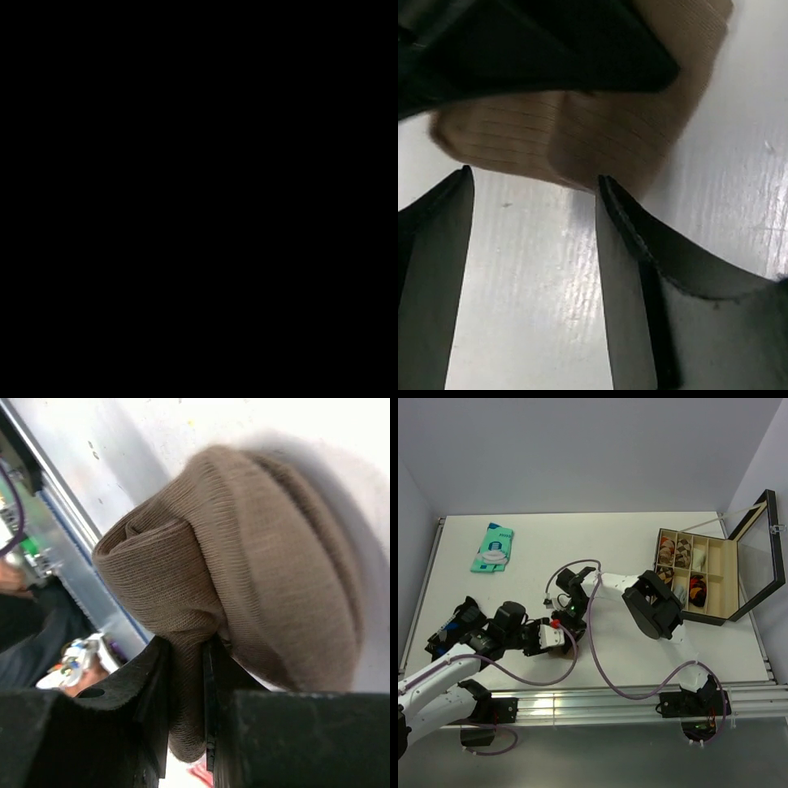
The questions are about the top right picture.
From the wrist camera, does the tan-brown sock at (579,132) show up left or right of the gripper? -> Right.
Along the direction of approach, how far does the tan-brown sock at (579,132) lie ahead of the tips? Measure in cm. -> Approx. 3.5 cm.
